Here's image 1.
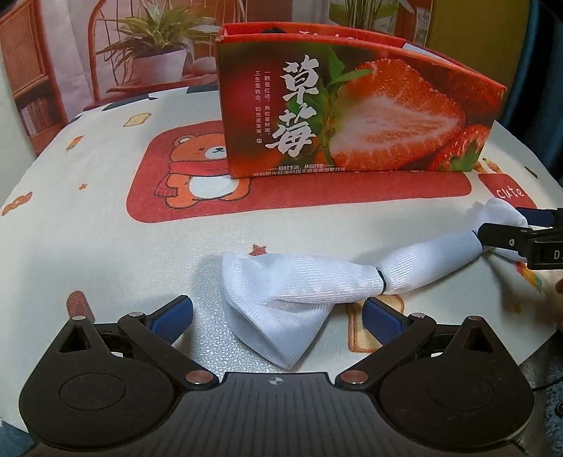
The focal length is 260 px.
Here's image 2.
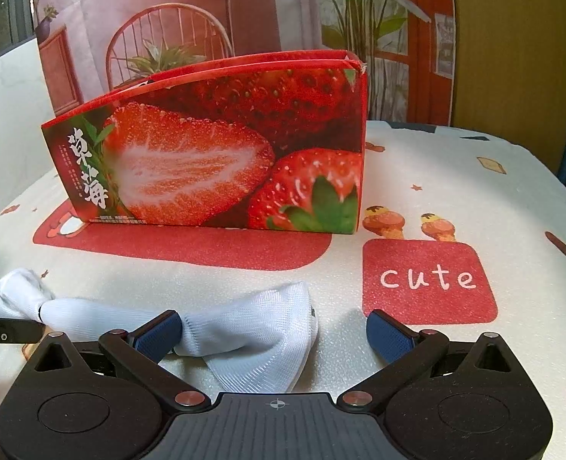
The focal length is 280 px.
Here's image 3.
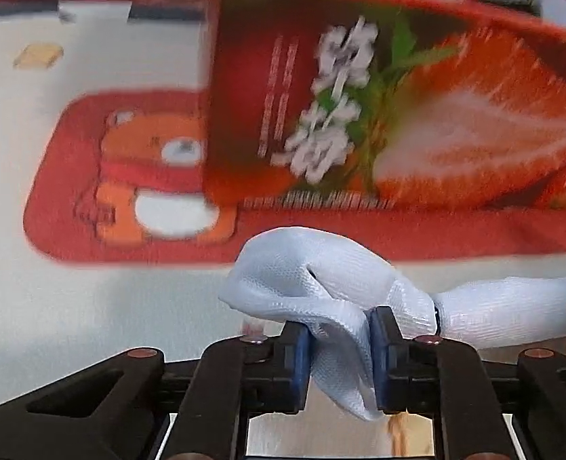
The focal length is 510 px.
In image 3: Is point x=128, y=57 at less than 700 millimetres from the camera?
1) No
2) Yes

2)

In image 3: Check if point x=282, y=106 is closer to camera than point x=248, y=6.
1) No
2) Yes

1)

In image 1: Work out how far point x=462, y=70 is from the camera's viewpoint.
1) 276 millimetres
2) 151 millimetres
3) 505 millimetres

2)

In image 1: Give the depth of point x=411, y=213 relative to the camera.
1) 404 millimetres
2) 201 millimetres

2)

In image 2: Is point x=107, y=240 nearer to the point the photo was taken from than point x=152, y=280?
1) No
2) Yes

1)

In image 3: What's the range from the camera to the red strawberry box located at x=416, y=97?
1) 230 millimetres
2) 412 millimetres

1)

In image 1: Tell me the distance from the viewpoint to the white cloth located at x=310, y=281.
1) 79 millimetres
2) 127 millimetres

2)

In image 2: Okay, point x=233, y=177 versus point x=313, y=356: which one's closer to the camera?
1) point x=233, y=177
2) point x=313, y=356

2)

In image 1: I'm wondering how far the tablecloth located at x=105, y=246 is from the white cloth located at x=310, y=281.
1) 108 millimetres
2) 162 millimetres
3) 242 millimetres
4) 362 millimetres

2)

